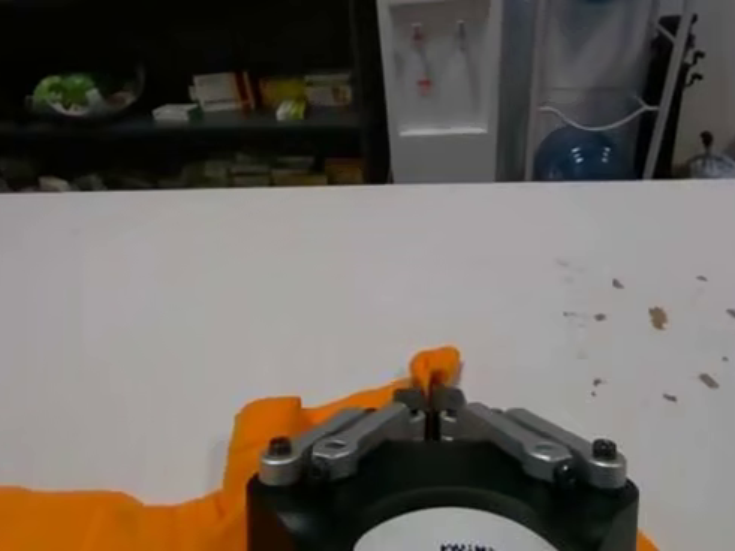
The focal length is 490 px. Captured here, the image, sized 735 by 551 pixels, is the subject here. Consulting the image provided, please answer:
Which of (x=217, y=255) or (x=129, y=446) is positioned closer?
(x=129, y=446)

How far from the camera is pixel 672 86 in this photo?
1.18 metres

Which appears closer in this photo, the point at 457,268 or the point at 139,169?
the point at 457,268

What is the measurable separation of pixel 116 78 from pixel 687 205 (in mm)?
1957

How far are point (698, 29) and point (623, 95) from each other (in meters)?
0.26

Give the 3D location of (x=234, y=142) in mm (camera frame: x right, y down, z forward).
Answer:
(-489, -489, 1847)

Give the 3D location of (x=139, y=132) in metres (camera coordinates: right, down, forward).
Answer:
(-0.717, -0.452, 1.599)

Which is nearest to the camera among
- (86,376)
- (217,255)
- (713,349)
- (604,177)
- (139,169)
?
(713,349)

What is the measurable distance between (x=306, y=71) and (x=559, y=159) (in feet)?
2.88

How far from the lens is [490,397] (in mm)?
223

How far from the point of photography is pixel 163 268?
0.34m

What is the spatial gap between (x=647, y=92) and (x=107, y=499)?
1.67 metres

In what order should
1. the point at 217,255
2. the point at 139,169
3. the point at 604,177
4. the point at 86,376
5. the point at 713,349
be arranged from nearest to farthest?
the point at 713,349, the point at 86,376, the point at 217,255, the point at 604,177, the point at 139,169

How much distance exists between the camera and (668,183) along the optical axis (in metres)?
0.35

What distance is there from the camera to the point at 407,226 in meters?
0.34

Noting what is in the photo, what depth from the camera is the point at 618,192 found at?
0.34 meters

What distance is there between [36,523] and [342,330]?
5.86 inches

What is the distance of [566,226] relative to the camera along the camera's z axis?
1.043 ft

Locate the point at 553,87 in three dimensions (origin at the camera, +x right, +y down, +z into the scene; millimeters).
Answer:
(607, -614, 1560)

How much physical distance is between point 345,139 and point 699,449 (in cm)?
168.5

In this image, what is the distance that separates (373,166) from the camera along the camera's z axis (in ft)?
5.06

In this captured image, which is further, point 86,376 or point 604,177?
point 604,177

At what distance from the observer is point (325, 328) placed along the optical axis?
26.8 centimetres
